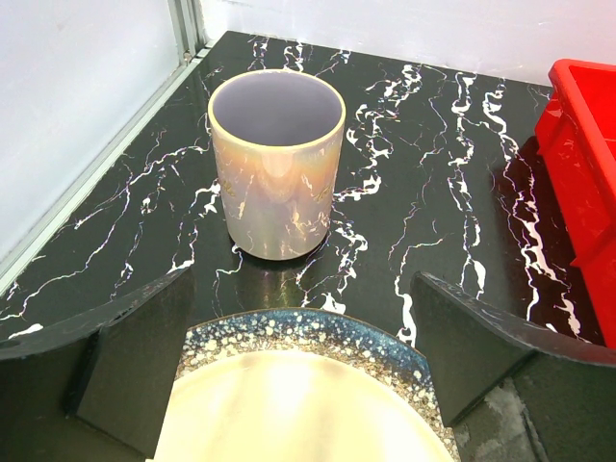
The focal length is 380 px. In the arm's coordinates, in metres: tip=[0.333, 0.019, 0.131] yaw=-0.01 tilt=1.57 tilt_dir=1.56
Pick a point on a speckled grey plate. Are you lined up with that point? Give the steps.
Speckled grey plate: at (321, 332)
Where the gripper would land if it went straight down: (296, 380)
Offset right in the picture ~ 0.017 m
Offset up in the picture ~ 0.029 m
Picture right, in the arm's axes = (cos(yaw), sin(yaw)) = (cos(-0.01), sin(-0.01)) = (1.000, -0.010)
Picture up, in the arm's axes = (-sin(yaw), cos(yaw)) = (0.010, 1.000)
Move = offset right * picture right + offset up * picture up = 0.017 * (1.000, -0.010) + 0.029 * (0.010, 1.000) = (0.017, 0.029) m
Goal = tip + move = (0.333, 0.019) + (0.017, 0.029) = (0.350, 0.048) m
Length of the move = sqrt(0.017**2 + 0.029**2) = 0.034 m
Lined up (within 0.02 m)? 0.034 >= 0.02, so no
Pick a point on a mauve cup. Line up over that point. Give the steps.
Mauve cup: at (276, 120)
Where the gripper would land if it went straight down: (296, 380)
Offset right in the picture ~ -0.022 m
Offset up in the picture ~ 0.163 m
Picture right, in the arm's axes = (cos(yaw), sin(yaw)) = (cos(-0.01), sin(-0.01)) = (1.000, -0.010)
Picture up, in the arm's axes = (-sin(yaw), cos(yaw)) = (0.010, 1.000)
Move = offset right * picture right + offset up * picture up = -0.022 * (1.000, -0.010) + 0.163 * (0.010, 1.000) = (-0.020, 0.163) m
Goal = tip + move = (0.333, 0.019) + (-0.020, 0.163) = (0.313, 0.182) m
Length of the move = sqrt((-0.020)**2 + 0.163**2) = 0.164 m
Already lined up (within 0.02 m)? 0.164 >= 0.02, so no
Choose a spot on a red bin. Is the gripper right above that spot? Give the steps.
Red bin: at (576, 127)
Where the gripper would land if it went straight down: (296, 380)
Offset right in the picture ~ 0.237 m
Offset up in the picture ~ 0.201 m
Picture right, in the arm's axes = (cos(yaw), sin(yaw)) = (cos(-0.01), sin(-0.01)) = (1.000, -0.010)
Picture up, in the arm's axes = (-sin(yaw), cos(yaw)) = (0.010, 1.000)
Move = offset right * picture right + offset up * picture up = 0.237 * (1.000, -0.010) + 0.201 * (0.010, 1.000) = (0.239, 0.199) m
Goal = tip + move = (0.333, 0.019) + (0.239, 0.199) = (0.572, 0.218) m
Length of the move = sqrt(0.239**2 + 0.199**2) = 0.311 m
Lined up (within 0.02 m)? 0.311 >= 0.02, so no
